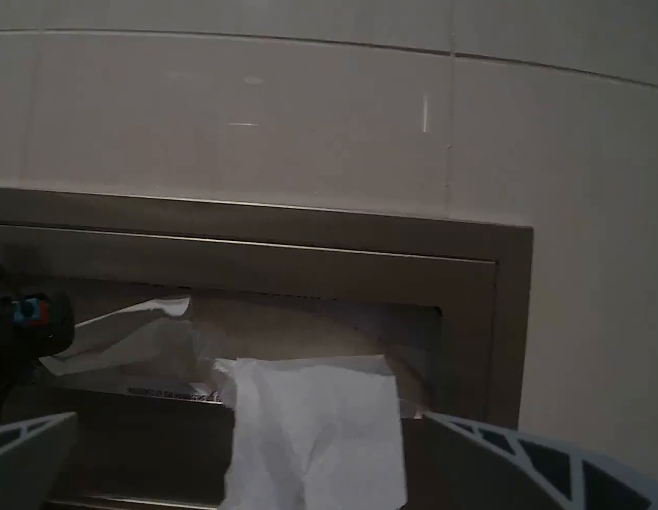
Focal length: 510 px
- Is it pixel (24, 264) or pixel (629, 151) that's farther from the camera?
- pixel (629, 151)
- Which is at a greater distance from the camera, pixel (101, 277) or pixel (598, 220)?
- pixel (598, 220)
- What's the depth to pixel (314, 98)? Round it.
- 0.34 m
